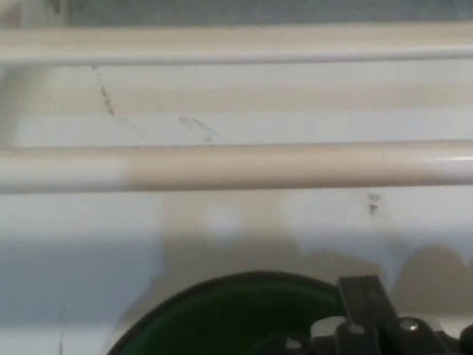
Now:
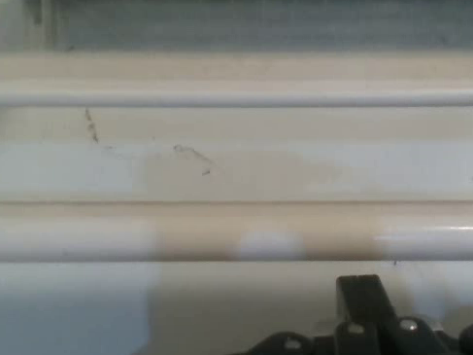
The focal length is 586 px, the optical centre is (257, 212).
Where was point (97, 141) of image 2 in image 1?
[113, 114]
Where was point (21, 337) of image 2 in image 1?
[54, 276]
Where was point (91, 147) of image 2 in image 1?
[108, 119]
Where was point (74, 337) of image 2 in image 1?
[99, 276]
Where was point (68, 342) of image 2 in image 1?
[94, 280]
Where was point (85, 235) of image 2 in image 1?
[115, 170]
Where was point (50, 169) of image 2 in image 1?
[72, 138]
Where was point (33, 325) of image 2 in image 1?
[64, 266]
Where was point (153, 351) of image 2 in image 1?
[167, 286]
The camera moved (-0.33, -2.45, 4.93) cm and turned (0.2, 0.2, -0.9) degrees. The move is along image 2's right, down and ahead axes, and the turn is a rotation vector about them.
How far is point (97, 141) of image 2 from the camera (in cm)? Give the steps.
In image 1: (113, 114)
Lens distortion: small
With the camera's turn undone = (113, 114) rotated by (-0.2, -0.2, 0.9) degrees = (112, 114)
Parallax in y = 114 - 141 = -27 px
Pixels from centre = 114 - 212 = -98 px
Depth = (focal length * move down - pixels from centre * move ahead) / parallax = (586 * (-2.45) - (-98) * 4.93) / (-27) = (-1435.7 - (-483.14)) / (-27) = -952.56 / (-27) = 35.3 cm
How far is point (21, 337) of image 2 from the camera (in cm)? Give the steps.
In image 1: (54, 276)
Lens distortion: small
With the camera's turn undone = (54, 276) rotated by (-0.2, -0.2, 0.9) degrees = (51, 275)
Parallax in y = 275 - 337 = -62 px
Pixels from centre = 275 - 212 = 63 px
Depth = (focal length * move down - pixels from centre * move ahead) / parallax = (586 * (-2.45) - 63 * 4.93) / (-62) = (-1435.7 - 310.59) / (-62) = -1746.29 / (-62) = 28.2 cm
